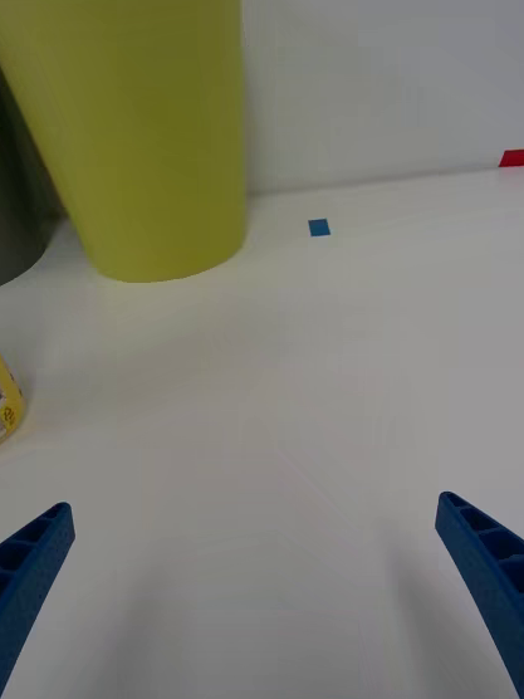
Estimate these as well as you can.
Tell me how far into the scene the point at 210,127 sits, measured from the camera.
Somewhere near 0.378 m.
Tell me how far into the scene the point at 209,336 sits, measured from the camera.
Somewhere near 0.368 m.
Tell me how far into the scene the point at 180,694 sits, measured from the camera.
Somewhere near 0.180 m.
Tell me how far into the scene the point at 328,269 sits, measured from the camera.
Somewhere near 0.431 m.
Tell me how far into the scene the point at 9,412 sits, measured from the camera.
Somewhere near 0.294 m.
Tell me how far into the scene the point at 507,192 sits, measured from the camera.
Somewhere near 0.529 m.
